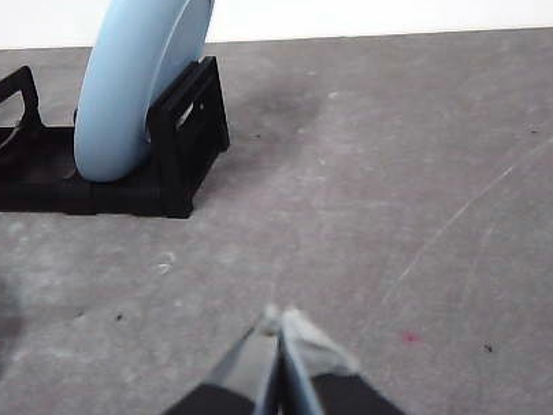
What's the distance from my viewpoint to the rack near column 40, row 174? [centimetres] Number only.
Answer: 48.4
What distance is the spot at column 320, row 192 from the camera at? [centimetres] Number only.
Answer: 44.2
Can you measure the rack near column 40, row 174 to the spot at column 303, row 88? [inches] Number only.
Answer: 10.5
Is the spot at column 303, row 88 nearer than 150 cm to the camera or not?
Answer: Yes
